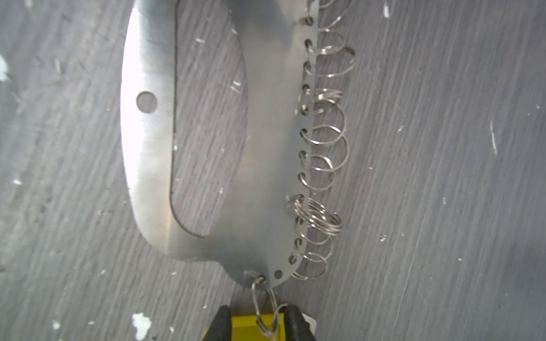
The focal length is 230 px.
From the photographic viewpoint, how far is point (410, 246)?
14.6 centimetres

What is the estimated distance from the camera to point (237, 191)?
0.348 feet

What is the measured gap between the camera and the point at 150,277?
92mm

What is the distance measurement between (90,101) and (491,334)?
0.292 m

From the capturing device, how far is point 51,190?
0.264 feet

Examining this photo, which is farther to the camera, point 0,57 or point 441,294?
point 441,294

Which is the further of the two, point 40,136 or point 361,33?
point 361,33

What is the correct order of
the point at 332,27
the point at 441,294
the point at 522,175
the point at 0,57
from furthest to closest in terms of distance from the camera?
1. the point at 522,175
2. the point at 441,294
3. the point at 332,27
4. the point at 0,57

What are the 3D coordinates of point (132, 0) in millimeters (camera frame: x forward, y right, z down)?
(92, -56, -63)

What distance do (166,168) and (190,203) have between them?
0.017 meters

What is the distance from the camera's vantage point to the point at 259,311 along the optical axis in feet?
0.354

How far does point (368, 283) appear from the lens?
0.441ft

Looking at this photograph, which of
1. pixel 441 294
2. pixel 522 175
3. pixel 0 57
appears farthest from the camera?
pixel 522 175

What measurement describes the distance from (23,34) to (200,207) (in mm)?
85

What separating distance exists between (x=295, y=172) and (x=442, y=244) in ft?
0.389

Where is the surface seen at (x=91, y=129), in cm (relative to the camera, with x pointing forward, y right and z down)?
(8.6, -7.0, -1.5)

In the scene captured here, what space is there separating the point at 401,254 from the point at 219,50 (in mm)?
148

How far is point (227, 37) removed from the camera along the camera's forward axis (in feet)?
0.346

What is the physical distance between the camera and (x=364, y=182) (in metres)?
0.133

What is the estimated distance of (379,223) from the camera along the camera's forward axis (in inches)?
5.40

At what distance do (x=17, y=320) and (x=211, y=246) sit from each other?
0.073 meters

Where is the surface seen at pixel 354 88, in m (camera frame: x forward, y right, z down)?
(0.130, 0.043, -0.041)
